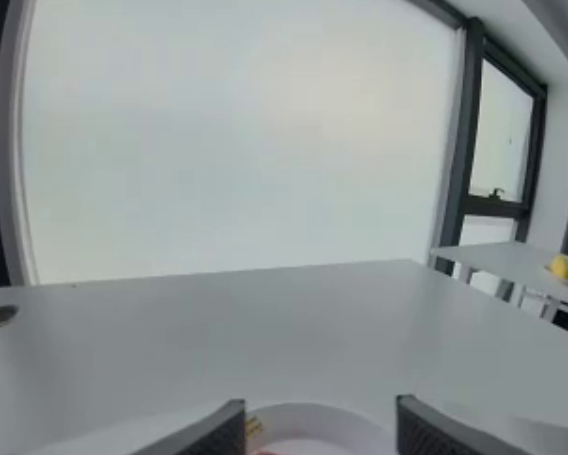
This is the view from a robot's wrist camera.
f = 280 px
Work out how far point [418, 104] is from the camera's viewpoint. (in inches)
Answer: Approx. 41.7 in.
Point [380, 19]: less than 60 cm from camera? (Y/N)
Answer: N.
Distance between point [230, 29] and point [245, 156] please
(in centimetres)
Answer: Approx. 37.8 cm.
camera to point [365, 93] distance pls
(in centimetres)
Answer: Approx. 95.7 cm.
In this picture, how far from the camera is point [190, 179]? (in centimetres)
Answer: Approx. 80.3 cm.
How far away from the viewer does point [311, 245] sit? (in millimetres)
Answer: Approx. 999 mm.
